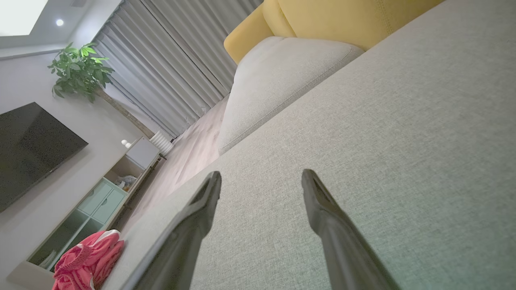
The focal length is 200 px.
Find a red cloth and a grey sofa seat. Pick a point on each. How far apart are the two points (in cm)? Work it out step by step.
Red cloth: pixel (85, 265), depth: about 41.6 cm
Grey sofa seat: pixel (400, 130), depth: about 19.2 cm
Gap in the image plane: about 57.8 cm
Depth gap = 41.6 - 19.2 = 22.4 cm
Straight-line distance = sqrt(gap in the image plane^2 + depth gap^2) = sqrt(57.8^2 + 22.4^2) = 62.0 cm
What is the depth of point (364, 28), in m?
0.517
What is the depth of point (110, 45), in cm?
324.6
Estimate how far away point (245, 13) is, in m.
3.109
